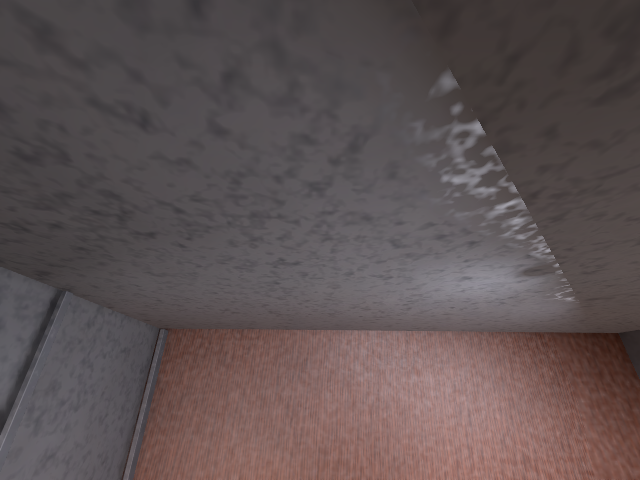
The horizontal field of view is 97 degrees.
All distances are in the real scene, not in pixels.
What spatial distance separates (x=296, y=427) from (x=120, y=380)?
1.414 meters

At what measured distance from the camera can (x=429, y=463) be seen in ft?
7.510

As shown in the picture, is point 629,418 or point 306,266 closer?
point 306,266

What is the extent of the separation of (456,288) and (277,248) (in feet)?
3.417

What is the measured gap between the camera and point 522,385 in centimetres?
259.3

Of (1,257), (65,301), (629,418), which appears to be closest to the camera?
(1,257)

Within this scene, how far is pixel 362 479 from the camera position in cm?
221.9

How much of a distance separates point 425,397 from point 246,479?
1.607 meters

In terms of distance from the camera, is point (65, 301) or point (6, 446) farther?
point (65, 301)

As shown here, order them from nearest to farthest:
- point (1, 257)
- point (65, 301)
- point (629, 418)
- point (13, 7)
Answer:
point (13, 7)
point (1, 257)
point (65, 301)
point (629, 418)

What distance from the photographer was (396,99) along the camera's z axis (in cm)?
51.7

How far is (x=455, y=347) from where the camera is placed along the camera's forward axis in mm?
2714

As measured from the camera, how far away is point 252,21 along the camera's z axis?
1.333 ft

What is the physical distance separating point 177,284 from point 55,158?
0.938 m

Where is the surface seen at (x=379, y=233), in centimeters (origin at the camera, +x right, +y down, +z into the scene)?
(20.7, -2.3, 97.7)

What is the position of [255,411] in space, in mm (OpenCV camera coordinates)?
(-547, 1454, 2387)

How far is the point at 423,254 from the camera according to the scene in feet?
3.725

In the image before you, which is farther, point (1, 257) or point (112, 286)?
point (112, 286)

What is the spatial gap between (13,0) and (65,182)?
45.9cm

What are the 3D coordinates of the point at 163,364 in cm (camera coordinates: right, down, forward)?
(-139.6, 111.0, 251.1)

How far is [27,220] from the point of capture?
90.2 cm

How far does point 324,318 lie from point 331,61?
2.007 meters

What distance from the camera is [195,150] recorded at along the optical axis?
0.631 metres
